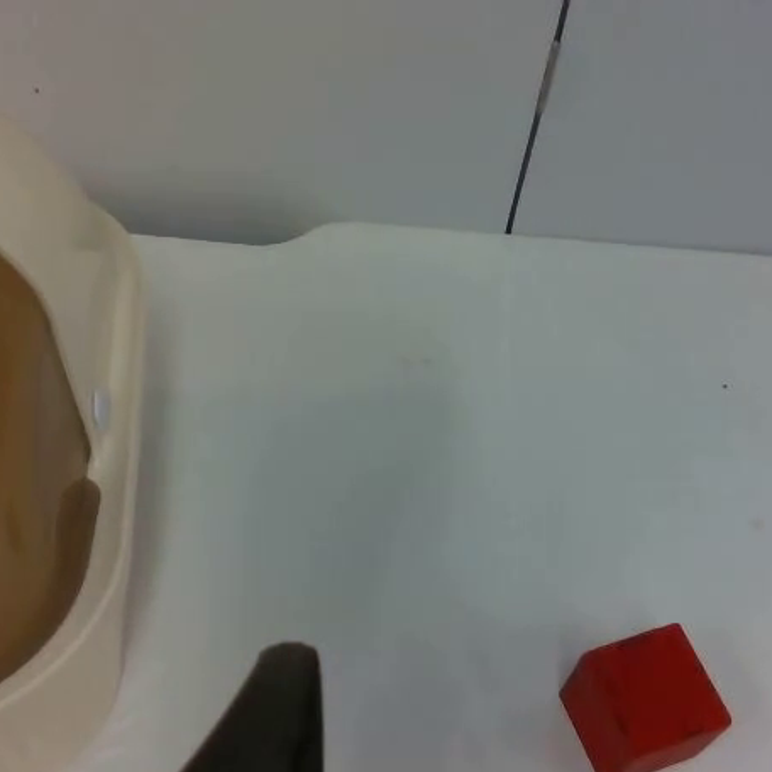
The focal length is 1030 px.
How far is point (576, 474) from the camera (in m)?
0.583
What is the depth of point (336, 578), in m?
0.535
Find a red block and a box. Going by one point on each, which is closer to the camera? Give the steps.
Red block: at (644, 703), depth ≈ 45.1 cm
Box: at (115, 508), depth ≈ 39.0 cm
Depths: 39.0 < 45.1
Answer: box
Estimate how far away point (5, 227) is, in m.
0.335
